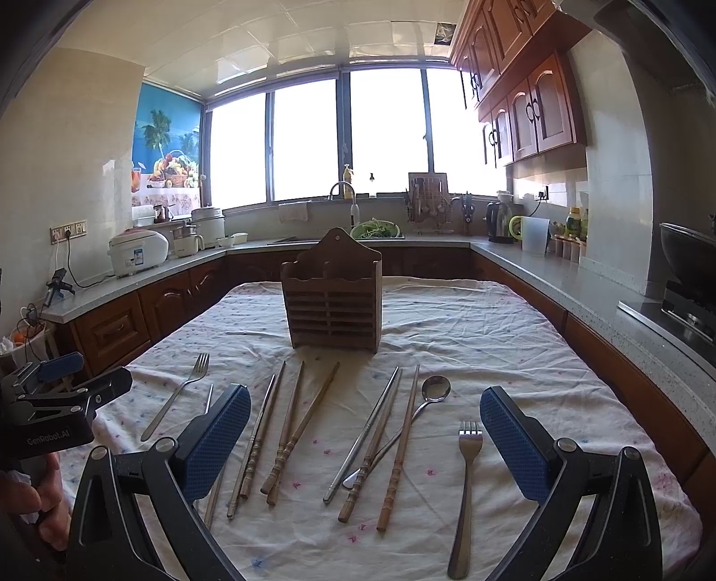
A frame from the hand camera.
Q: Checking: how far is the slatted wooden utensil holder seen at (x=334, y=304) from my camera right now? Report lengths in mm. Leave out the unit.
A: 407
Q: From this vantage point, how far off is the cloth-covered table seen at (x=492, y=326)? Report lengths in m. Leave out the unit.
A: 0.469
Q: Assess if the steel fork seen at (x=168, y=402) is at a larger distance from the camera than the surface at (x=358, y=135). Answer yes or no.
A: No.
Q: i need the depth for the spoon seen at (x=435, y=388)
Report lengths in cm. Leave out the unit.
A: 31.6
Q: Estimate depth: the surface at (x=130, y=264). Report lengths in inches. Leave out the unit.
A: 38.5
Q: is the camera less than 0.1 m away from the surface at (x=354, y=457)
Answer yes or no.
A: No.
